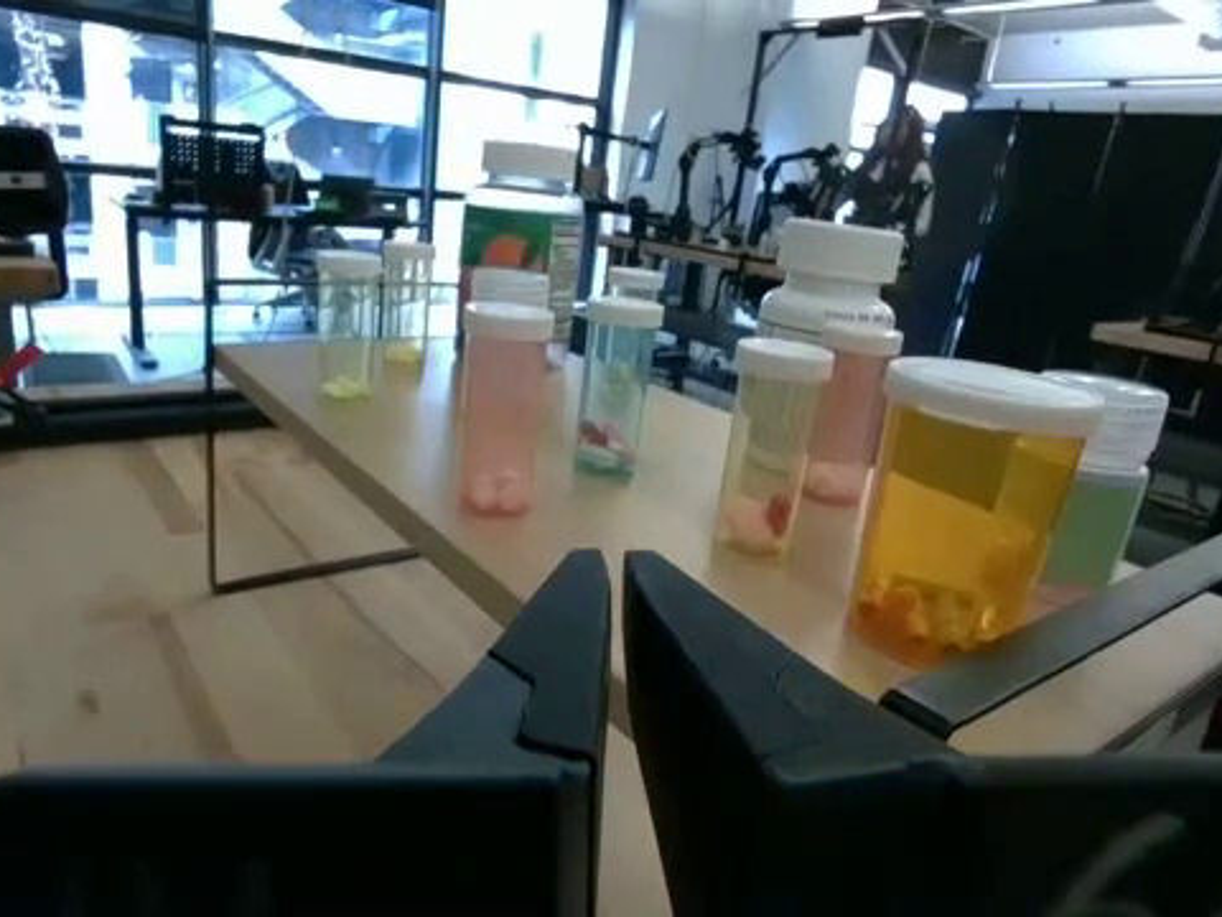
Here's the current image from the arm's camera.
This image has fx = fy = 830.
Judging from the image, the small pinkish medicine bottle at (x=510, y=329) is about 62 mm long.
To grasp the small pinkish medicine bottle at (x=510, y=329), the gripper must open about 23 mm.
